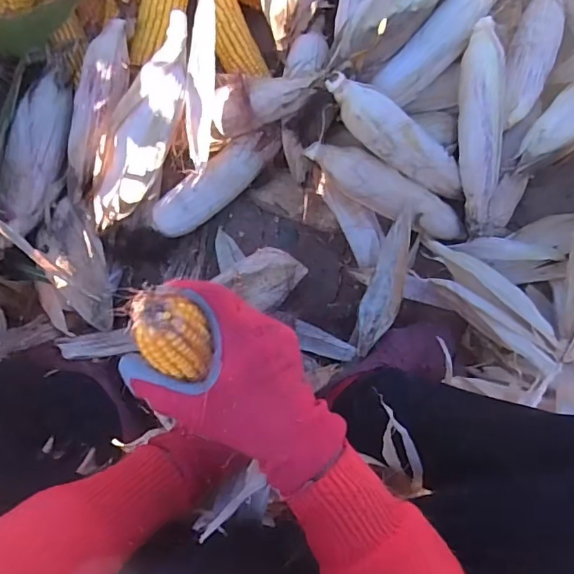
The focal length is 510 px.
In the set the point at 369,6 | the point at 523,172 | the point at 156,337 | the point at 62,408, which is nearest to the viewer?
the point at 156,337

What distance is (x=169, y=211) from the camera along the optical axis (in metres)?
0.655

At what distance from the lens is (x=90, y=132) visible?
63.8cm

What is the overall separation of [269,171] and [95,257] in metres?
0.245

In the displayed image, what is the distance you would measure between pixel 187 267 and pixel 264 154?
0.178m

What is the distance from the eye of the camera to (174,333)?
284mm

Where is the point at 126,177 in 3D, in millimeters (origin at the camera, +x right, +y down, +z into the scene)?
(-194, -132, 625)

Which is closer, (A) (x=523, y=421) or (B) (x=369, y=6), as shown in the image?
(A) (x=523, y=421)

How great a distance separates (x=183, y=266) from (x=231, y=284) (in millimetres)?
104

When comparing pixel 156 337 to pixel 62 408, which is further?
pixel 62 408

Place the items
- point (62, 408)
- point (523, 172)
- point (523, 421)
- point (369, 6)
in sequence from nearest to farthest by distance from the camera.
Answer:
1. point (523, 421)
2. point (62, 408)
3. point (369, 6)
4. point (523, 172)

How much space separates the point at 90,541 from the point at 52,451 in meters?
0.219

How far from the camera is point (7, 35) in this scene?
24.56 inches

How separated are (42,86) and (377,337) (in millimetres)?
533

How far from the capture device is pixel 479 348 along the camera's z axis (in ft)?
2.272

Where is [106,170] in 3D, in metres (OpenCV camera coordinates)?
(-0.217, -0.140, 0.623)

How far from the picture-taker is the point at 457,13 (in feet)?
2.054

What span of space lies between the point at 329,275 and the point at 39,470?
0.419 m

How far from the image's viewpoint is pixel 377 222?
683 mm

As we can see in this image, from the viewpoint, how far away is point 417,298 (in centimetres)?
68.7

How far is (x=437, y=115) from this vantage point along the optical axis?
684mm

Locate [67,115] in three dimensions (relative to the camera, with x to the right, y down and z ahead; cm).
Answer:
(-28.0, -21.8, 66.3)

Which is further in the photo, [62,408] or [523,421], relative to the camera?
[62,408]
